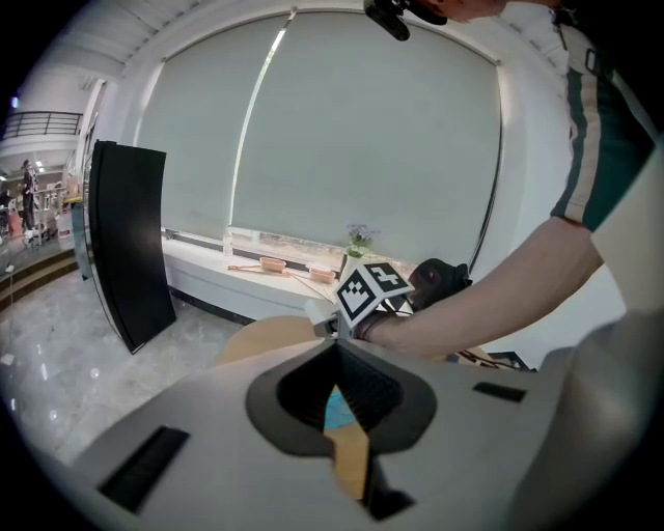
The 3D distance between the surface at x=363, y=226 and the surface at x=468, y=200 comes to 77.1 centimetres.
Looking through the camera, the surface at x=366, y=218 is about 89.1 centimetres away.
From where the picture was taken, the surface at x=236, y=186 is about 86.5 centimetres away.
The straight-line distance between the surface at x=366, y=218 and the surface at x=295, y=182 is 47.4 centimetres.
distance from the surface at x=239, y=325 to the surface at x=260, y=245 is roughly 58.3 centimetres
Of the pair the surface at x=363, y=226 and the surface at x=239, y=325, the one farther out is the surface at x=239, y=325.
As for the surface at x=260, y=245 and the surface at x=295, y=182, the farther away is the surface at x=260, y=245.
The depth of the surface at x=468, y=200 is 80.4 centimetres.
